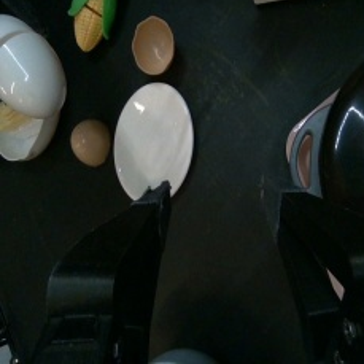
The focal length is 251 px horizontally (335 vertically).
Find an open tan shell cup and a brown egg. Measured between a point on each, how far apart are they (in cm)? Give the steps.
Open tan shell cup: at (153, 45), depth ≈ 26.7 cm
Brown egg: at (89, 143), depth ≈ 28.8 cm
Difference across the image ≈ 11.0 cm
Depth difference = 28.8 − 26.7 = 2.1 cm
Total distance = √(difference across the image² + depth difference²) = √(11.0² + 2.1²) = 11.2 cm
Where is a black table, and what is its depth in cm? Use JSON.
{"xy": [239, 84], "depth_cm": 24.9}
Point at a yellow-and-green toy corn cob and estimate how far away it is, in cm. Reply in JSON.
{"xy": [93, 2], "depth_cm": 28.7}
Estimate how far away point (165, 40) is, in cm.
26.4
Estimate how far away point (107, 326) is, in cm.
6.9
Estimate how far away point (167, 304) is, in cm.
25.9
